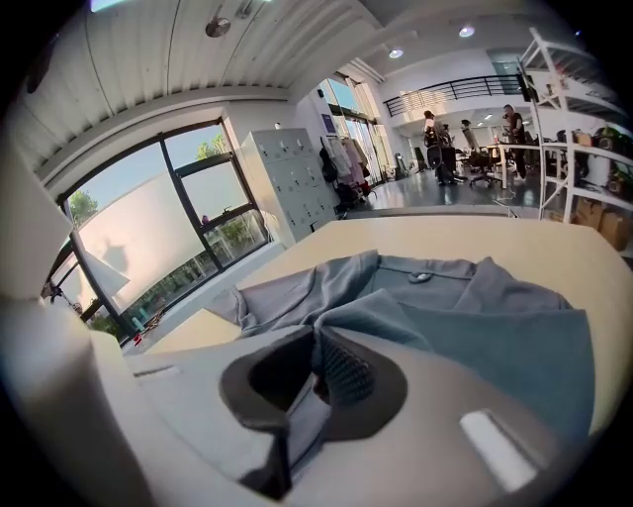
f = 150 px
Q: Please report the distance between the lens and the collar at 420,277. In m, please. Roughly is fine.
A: 0.2 m
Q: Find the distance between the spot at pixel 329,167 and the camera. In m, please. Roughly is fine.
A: 2.5 m
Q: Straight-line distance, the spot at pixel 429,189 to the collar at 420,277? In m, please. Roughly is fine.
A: 3.6 m
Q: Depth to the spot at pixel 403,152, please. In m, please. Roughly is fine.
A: 4.8 m
